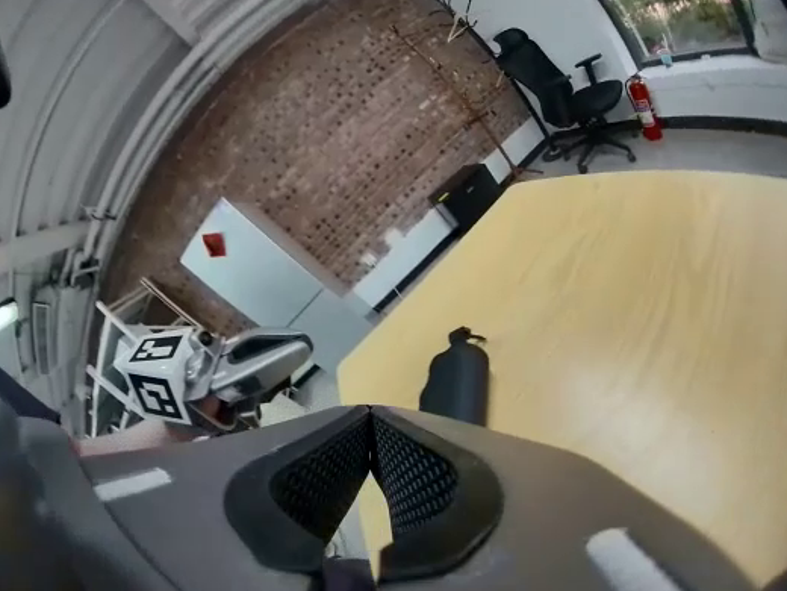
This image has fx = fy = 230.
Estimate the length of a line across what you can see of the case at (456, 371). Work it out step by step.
True size ≈ 5.8 cm
Opposite edges: (430, 365), (489, 380)
Apparent size = sqrt((489 - 430)^2 + (380 - 365)^2) = 61 px
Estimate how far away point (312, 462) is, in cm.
6.9
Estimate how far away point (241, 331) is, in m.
2.11
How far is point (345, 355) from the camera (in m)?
1.66
